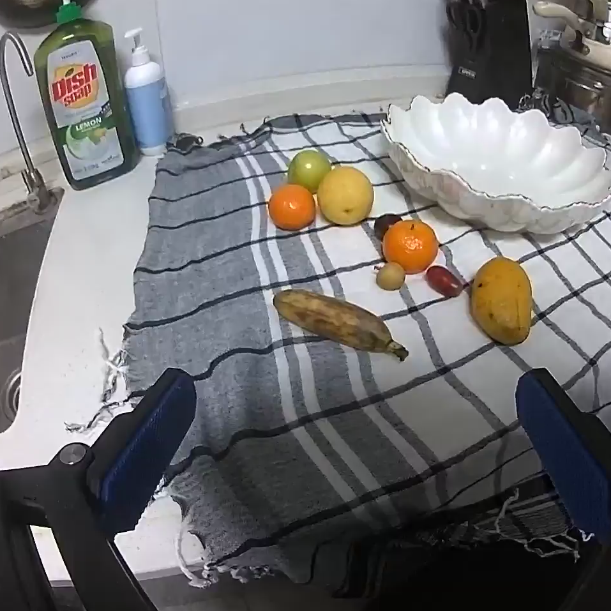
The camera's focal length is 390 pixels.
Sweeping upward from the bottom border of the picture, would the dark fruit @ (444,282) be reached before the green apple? yes
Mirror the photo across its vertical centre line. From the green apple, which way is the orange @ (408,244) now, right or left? left
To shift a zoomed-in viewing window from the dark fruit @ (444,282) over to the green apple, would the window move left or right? left
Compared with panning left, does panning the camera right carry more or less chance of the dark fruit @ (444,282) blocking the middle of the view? more
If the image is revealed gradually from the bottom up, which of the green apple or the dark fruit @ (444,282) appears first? the dark fruit
